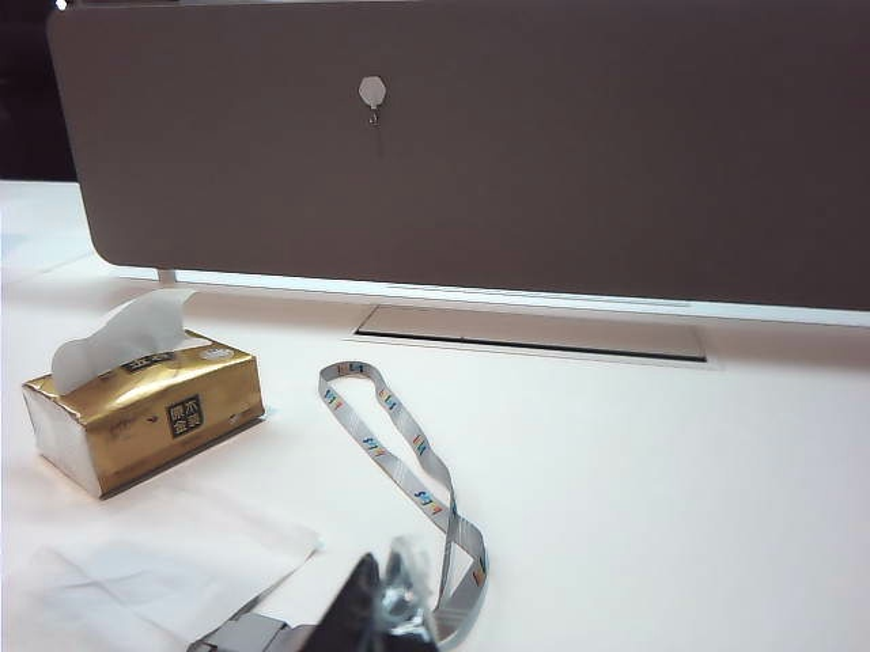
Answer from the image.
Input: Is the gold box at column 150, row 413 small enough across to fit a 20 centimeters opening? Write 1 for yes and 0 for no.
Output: 1
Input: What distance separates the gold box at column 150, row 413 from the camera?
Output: The camera sees the gold box at column 150, row 413 at a depth of 434 millimeters.
